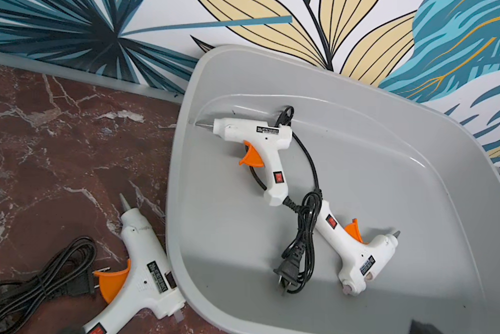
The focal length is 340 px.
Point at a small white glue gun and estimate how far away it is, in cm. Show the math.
Pixel: (265, 138)
Opposite edges: (239, 163), (280, 125)
Apparent size = √((280 - 239)² + (163 - 125)²) = 56 px
Actual size ≈ 7.2 cm
Depth = focal length · actual size / apparent size = 340 · 7.2 / 56 = 43.7 cm
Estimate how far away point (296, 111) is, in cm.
51.2
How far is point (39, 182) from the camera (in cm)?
34.9
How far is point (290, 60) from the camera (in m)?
0.460
